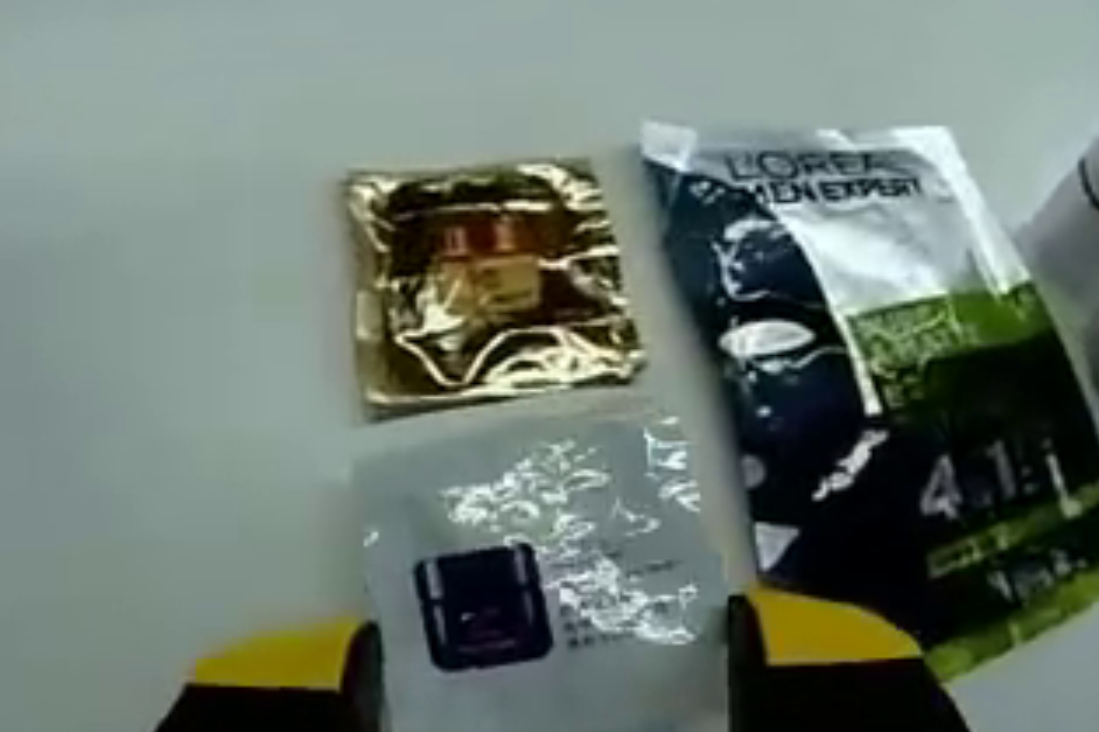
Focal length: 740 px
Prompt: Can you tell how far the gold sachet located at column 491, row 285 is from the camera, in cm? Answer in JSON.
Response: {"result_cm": 17.2}

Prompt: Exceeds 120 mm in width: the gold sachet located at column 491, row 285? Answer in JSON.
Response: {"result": false}

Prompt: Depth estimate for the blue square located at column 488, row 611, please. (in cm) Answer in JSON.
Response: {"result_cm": 13.4}

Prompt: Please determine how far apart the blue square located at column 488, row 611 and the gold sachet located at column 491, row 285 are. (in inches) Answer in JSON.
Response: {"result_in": 2.9}

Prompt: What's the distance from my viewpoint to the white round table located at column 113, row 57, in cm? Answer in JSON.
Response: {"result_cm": 19.5}

